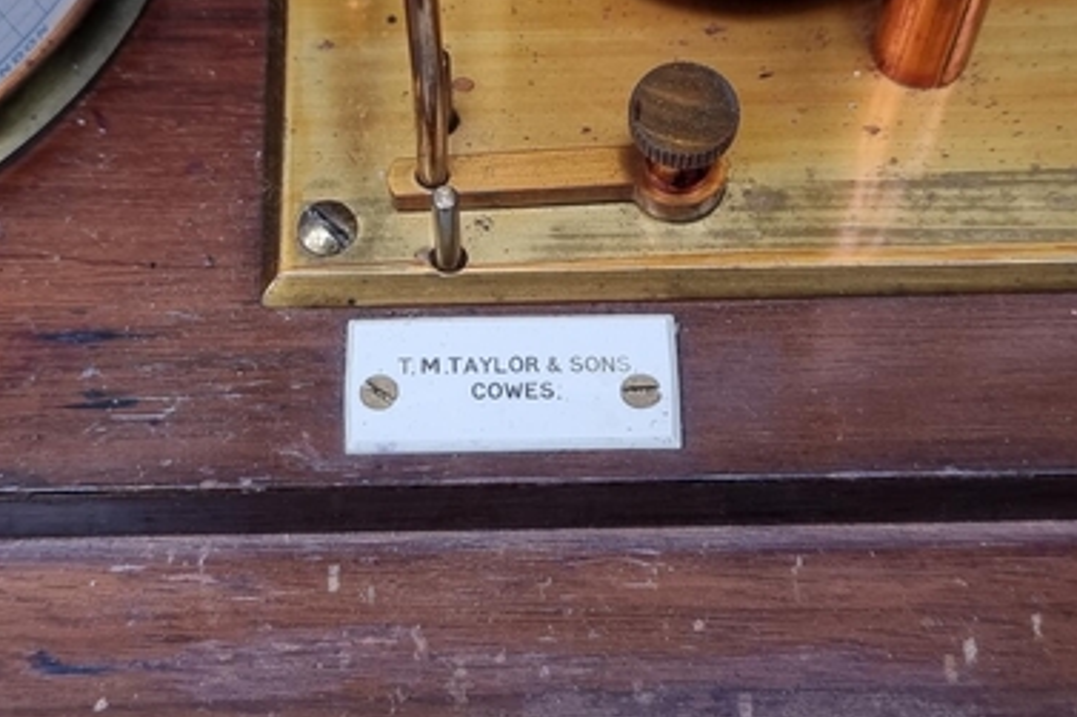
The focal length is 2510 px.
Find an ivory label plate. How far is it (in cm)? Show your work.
Location: (512, 384)
Opposite edges: (344, 387), (678, 381)
Apparent size = sqrt((678 - 344)^2 + (387 - 381)^2) = 334 px
Physical size: about 4.0 cm
Depth = focal length * physical size / apparent size = 2510 * 4.0 / 334 = 30.1 cm
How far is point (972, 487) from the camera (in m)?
0.298
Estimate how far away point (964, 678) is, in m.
0.290
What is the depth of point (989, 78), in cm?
32.0
